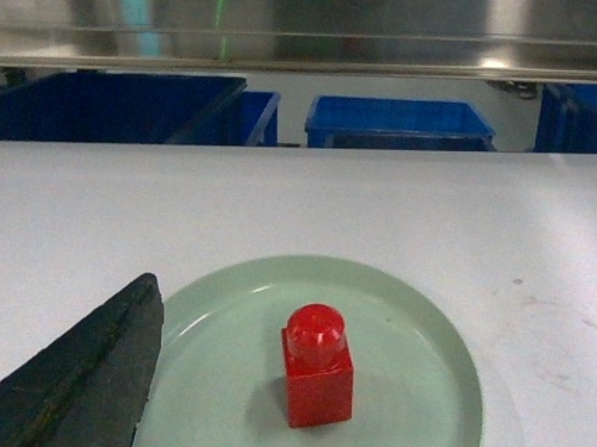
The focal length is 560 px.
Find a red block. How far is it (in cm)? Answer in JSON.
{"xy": [314, 339], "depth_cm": 24.5}
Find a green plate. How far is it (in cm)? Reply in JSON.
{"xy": [215, 433], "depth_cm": 26.3}
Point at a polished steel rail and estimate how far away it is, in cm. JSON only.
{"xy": [3, 2], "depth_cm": 43.0}
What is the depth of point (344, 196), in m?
0.446
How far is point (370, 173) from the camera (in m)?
0.476
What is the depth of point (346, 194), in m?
0.450
